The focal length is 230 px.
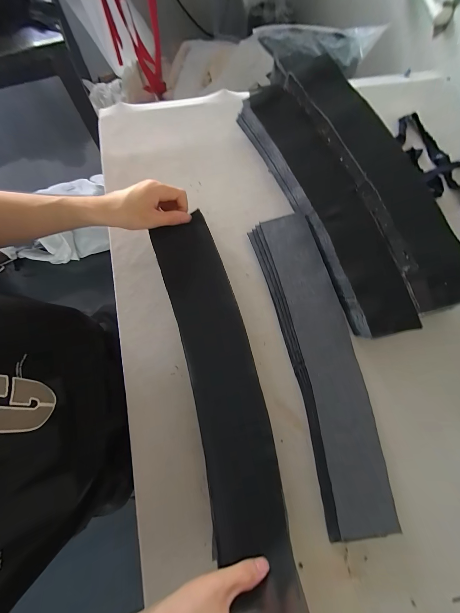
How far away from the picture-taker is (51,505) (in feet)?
0.874

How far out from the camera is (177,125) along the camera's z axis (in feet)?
1.566

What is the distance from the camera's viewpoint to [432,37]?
22.85 inches

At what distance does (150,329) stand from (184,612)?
1.058ft

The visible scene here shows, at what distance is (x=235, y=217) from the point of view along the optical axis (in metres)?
0.441

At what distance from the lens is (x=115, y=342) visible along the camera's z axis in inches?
16.13

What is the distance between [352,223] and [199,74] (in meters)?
0.961

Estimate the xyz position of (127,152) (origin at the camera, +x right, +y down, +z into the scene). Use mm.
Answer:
(-205, -312, 461)

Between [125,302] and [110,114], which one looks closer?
[125,302]

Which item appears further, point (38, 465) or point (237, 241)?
point (237, 241)

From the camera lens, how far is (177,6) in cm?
111.8

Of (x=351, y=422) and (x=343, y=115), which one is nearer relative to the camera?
(x=351, y=422)

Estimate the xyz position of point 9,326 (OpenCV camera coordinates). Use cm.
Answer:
(-24.7, 2.1, 26.8)

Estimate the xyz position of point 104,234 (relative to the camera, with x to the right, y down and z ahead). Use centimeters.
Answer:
(-58.7, -34.7, 109.7)

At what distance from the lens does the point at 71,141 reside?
1.626m

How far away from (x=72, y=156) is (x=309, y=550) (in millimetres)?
2383

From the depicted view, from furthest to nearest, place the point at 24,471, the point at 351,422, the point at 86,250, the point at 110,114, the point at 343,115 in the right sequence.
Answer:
the point at 86,250, the point at 110,114, the point at 343,115, the point at 351,422, the point at 24,471

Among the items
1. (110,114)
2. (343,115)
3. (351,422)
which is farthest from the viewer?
(110,114)

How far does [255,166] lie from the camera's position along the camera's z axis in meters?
0.459

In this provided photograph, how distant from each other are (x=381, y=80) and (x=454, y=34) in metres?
0.298

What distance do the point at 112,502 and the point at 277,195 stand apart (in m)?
0.590

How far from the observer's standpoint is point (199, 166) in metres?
0.460

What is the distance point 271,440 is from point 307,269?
10.55 inches
